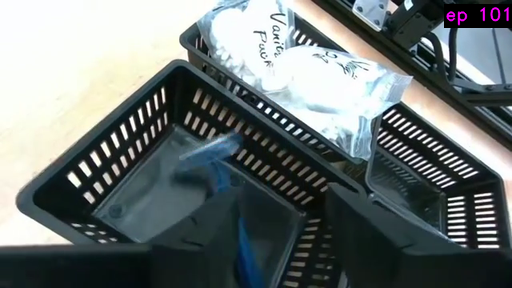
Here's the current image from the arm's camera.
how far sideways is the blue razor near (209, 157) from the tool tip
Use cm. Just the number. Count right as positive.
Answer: -4.4
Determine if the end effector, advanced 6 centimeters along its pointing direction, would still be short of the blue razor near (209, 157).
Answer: yes
